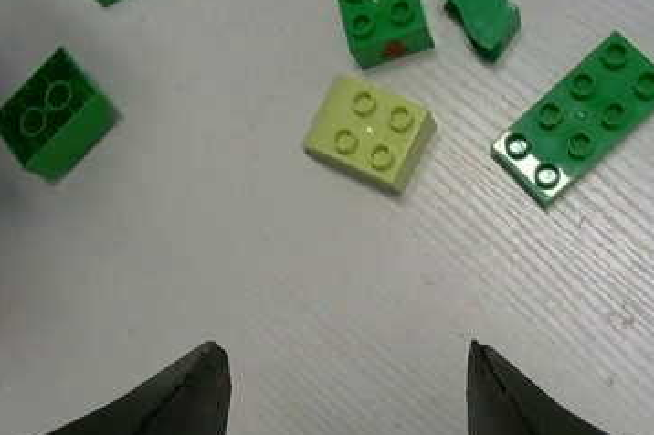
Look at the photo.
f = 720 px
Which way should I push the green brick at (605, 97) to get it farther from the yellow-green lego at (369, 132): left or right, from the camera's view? Right.
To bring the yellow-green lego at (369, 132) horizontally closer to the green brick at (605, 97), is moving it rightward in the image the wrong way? No.
